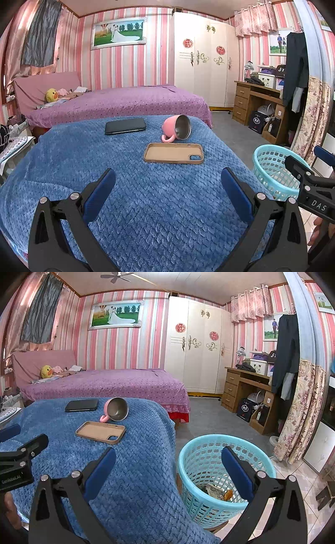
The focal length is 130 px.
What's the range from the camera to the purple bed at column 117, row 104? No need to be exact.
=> 1045 mm
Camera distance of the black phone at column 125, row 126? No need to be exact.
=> 455 mm
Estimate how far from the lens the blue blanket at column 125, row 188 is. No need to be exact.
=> 223 mm
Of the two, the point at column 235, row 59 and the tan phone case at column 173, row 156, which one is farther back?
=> the point at column 235, row 59
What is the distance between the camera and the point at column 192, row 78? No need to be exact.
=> 2358 mm
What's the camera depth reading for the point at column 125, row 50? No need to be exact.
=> 2381 mm
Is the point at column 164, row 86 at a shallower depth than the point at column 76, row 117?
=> nope
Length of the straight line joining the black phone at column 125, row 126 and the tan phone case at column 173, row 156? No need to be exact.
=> 229 mm
